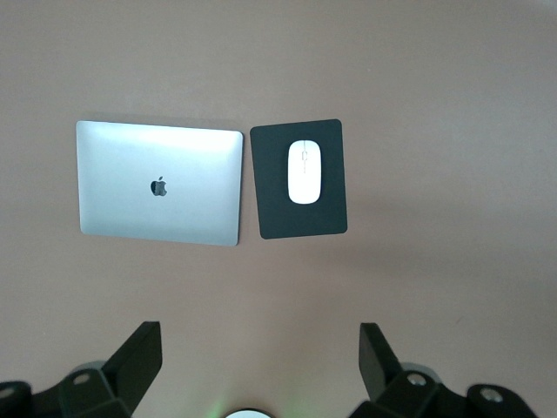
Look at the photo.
What's the grasp width for the mouse? In inches, please. Round it. Just the number.

2

